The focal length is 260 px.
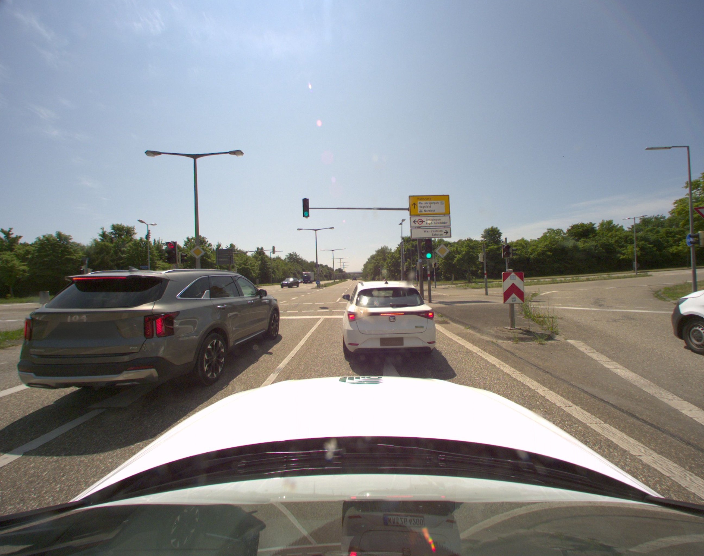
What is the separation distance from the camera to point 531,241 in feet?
228

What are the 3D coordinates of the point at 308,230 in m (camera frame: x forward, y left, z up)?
(40.21, 7.39, 7.01)

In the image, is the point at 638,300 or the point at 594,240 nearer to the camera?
the point at 638,300

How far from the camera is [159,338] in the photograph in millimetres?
3084

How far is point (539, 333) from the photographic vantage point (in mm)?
5864

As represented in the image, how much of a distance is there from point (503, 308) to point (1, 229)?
72.1 m

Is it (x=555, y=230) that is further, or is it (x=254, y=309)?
(x=555, y=230)

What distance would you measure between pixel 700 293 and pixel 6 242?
248ft

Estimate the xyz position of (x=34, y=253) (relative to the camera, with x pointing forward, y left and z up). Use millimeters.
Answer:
(40556, 49667, 3538)

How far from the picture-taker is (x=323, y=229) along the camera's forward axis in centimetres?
4036

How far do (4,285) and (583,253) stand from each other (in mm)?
102656

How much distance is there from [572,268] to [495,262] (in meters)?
17.8

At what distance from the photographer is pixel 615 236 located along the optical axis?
191ft

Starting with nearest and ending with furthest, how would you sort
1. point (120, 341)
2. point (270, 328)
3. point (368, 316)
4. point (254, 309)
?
1. point (120, 341)
2. point (368, 316)
3. point (254, 309)
4. point (270, 328)

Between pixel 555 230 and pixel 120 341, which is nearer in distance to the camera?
pixel 120 341

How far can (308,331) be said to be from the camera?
757 cm

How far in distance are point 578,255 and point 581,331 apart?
62.1 metres

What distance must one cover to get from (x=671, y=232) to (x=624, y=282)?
55444 mm

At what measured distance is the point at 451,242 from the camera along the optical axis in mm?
65225

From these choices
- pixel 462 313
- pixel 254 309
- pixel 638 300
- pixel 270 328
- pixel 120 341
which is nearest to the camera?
pixel 120 341

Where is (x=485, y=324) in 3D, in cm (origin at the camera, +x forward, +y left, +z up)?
(714, -348, -130)

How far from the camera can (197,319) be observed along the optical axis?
3.55 meters

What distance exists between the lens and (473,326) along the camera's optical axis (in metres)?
7.15
